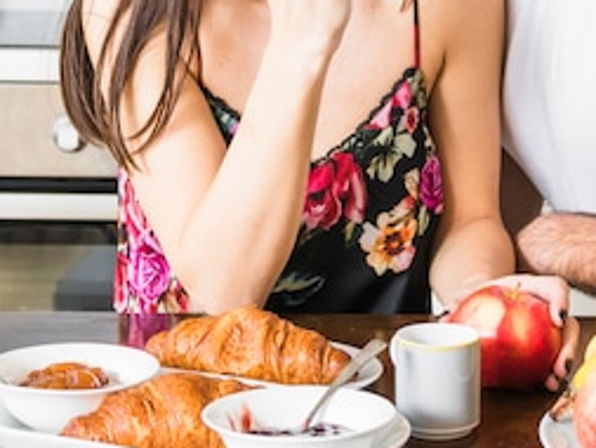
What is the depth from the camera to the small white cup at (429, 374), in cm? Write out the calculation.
Edge pixels: (434, 322), (434, 441)
Physical span across the view: about 8.4 cm
Span in the image = 441 - 322 = 119 px
Focal length: about 1660 px
Distance = focal length * physical span / span in the image = 1660 * 8.4 / 119 = 117.2 cm
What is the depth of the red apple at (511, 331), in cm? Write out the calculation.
Edge pixels: (446, 321), (557, 321)
Physical span across the view: about 8.5 cm
Span in the image = 557 - 446 = 111 px
Distance = focal length * physical span / span in the image = 1660 * 8.5 / 111 = 127.1 cm
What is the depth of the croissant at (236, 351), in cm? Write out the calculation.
Edge pixels: (155, 334), (349, 361)
Physical span across the view: about 14.9 cm
Span in the image = sqrt((349 - 155)^2 + (361 - 334)^2) = 196 px
Distance = focal length * physical span / span in the image = 1660 * 14.9 / 196 = 126.2 cm
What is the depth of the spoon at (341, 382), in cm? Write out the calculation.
Edge pixels: (382, 338), (298, 430)
Physical span across the view: about 8.6 cm
Span in the image = sqrt((382 - 298)^2 + (430 - 338)^2) = 125 px
Distance = focal length * physical span / span in the image = 1660 * 8.6 / 125 = 114.2 cm
